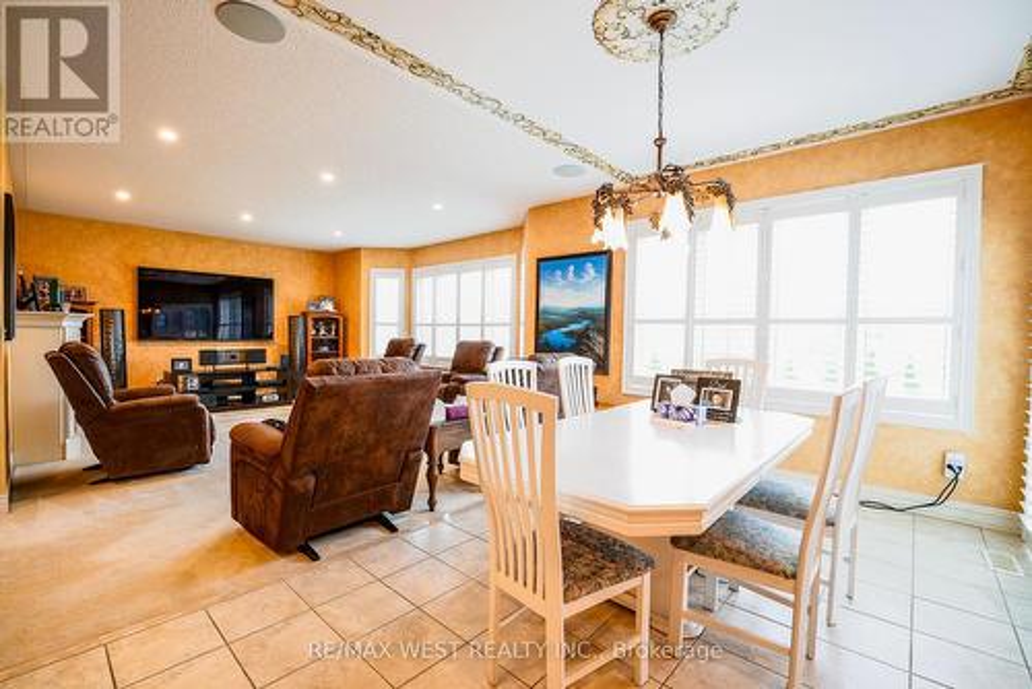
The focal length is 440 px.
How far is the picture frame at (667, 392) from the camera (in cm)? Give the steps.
Opposite edges: (656, 375), (655, 411)
Real span ≈ 19.8 cm
Span in the image = √((656 - 655)² + (411 - 375)²) = 36 px
Depth = focal length · real span / span in the image = 440 · 19.8 / 36 = 242.0 cm
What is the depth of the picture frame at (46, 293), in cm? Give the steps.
Opposite edges: (48, 276), (48, 311)
Real span ≈ 31.5 cm
Span in the image = 311 - 276 = 35 px
Depth = focal length · real span / span in the image = 440 · 31.5 / 35 = 396.0 cm
